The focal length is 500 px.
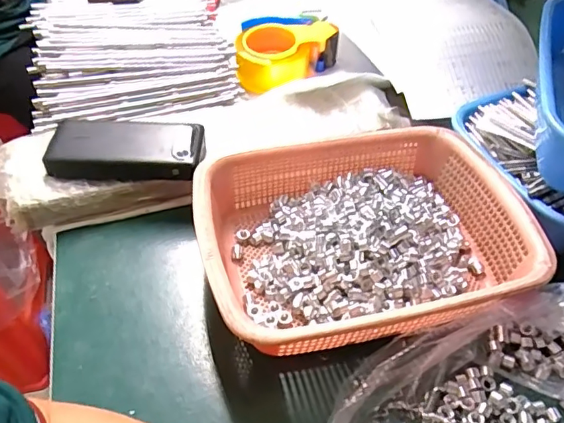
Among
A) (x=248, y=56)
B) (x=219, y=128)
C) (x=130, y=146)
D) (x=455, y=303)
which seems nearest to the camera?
(x=455, y=303)

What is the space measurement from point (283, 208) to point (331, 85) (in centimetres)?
19.3

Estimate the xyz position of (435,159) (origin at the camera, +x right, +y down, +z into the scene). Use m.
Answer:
(0.168, -0.057, 0.550)

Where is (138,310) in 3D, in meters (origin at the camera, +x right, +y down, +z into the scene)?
(-0.131, 0.091, 0.462)

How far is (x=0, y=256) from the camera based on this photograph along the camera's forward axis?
1.030 meters

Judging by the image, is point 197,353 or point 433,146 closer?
point 197,353

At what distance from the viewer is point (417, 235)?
480mm

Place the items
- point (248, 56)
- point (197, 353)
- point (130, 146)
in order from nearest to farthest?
1. point (197, 353)
2. point (130, 146)
3. point (248, 56)

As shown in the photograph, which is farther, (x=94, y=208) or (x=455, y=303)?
(x=94, y=208)

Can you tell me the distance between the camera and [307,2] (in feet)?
2.708

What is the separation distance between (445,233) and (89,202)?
0.363m

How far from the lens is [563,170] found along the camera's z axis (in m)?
0.454

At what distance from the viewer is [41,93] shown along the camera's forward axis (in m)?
0.592

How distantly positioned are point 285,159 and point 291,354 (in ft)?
0.643

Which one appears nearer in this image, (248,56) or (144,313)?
(144,313)

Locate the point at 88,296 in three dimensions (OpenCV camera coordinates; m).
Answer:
(-0.179, 0.078, 0.469)

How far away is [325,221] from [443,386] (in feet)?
0.578

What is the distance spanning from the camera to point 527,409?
1.319 ft

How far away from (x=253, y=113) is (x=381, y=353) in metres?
0.331

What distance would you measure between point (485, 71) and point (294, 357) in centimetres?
47.0

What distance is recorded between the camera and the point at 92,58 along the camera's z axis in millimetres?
620

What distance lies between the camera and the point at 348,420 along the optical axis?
1.290ft

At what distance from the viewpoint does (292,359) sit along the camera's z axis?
43.1 centimetres
